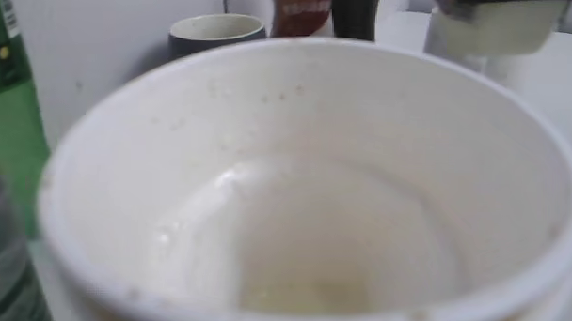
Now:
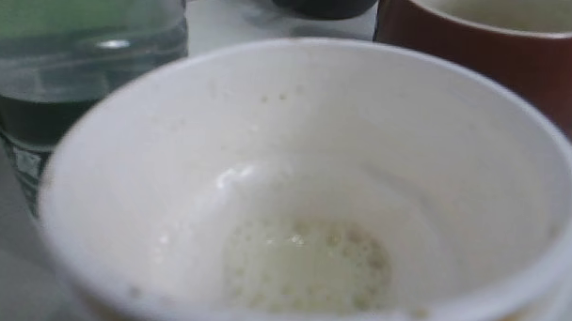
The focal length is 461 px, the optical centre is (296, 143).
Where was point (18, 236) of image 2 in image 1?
out of view
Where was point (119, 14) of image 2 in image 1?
out of view
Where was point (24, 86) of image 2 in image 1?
out of view
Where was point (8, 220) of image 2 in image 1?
out of view
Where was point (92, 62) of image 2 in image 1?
out of view
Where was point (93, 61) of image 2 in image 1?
out of view
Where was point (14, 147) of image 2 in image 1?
out of view
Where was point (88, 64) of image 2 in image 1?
out of view
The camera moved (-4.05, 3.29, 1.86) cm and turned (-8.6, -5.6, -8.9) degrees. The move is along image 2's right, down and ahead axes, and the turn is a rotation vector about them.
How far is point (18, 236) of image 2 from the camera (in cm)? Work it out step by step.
Same point in image 1: out of view, so can't triangulate
Estimated depth ≈ 17.6 cm
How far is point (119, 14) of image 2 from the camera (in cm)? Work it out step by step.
Same point in image 1: out of view, so can't triangulate
Estimated depth ≈ 11.6 cm
